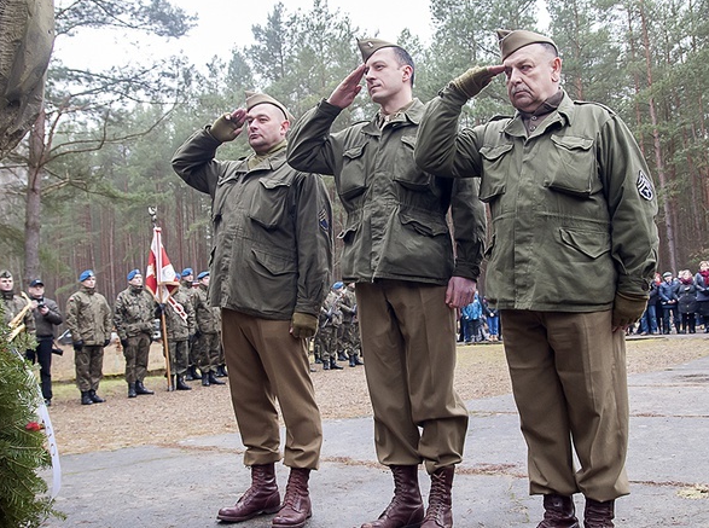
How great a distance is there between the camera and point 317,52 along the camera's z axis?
30.8 meters

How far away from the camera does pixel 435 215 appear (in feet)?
10.5

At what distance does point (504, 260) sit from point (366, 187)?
76 cm

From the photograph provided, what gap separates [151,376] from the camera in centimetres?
1667

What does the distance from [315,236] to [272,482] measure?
3.98 ft

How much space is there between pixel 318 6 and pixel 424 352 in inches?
1201

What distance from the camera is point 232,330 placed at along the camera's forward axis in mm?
3688

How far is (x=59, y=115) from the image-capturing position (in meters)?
16.3

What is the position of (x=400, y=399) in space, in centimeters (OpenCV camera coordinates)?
(20, 58, 319)

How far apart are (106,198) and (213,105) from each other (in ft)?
23.8

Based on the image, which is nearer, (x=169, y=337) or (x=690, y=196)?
(x=169, y=337)

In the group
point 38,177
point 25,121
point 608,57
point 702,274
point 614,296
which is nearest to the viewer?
point 25,121

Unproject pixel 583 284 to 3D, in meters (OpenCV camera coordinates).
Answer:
(0.82, 0.07, 2.62)

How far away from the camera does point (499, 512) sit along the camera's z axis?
3.21m

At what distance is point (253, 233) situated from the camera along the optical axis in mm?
3623

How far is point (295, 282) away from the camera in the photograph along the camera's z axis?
3.62 m

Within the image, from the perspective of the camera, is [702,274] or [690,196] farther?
[690,196]

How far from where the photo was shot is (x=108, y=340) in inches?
462

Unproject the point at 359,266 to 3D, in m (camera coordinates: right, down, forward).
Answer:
(0.02, 0.01, 3.15)

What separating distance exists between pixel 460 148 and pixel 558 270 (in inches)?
28.0

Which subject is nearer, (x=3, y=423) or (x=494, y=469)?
(x=3, y=423)

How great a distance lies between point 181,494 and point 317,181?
6.03 ft

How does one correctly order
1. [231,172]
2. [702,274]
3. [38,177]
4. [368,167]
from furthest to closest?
1. [702,274]
2. [38,177]
3. [231,172]
4. [368,167]
